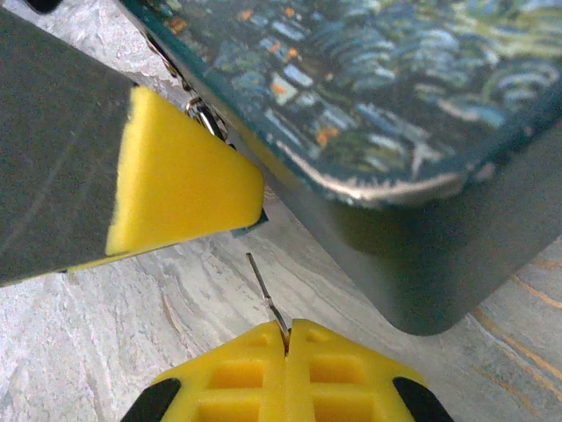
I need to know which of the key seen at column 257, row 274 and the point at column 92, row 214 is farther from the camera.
the key seen at column 257, row 274
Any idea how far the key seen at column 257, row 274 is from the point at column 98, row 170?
3.8 inches
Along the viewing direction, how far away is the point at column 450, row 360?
4.2 inches
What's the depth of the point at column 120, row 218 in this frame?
2.6 inches
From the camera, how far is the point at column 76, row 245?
2.5 inches
